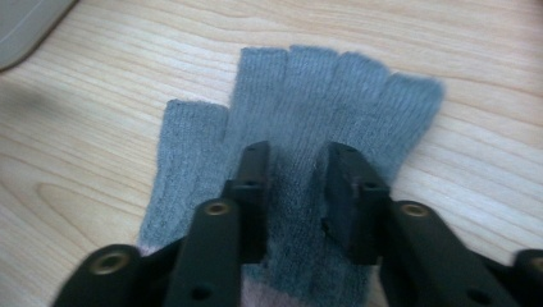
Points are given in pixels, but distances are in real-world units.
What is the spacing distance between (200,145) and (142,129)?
5.2cm

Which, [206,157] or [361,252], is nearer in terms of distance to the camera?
[361,252]

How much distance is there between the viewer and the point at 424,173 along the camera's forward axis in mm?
114

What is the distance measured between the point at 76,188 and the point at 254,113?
94mm

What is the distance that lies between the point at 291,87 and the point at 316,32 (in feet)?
0.190

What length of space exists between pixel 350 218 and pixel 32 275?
134 millimetres

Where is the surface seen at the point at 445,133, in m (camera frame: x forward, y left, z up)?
(0.119, -0.075, 0.008)

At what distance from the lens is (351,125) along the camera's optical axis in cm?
9.8

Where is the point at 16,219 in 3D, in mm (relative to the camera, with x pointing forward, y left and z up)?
(128, 118, -31)

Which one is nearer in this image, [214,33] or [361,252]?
[361,252]

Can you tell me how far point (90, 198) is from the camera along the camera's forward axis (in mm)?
127

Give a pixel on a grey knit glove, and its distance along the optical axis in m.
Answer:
(333, 90), 0.103 m

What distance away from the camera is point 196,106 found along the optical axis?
0.369ft

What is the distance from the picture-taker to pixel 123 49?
16.1 centimetres

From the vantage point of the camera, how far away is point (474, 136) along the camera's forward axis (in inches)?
4.62

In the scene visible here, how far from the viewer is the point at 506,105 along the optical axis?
121 millimetres

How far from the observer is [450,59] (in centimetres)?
13.3

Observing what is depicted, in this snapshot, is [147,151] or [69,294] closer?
[69,294]
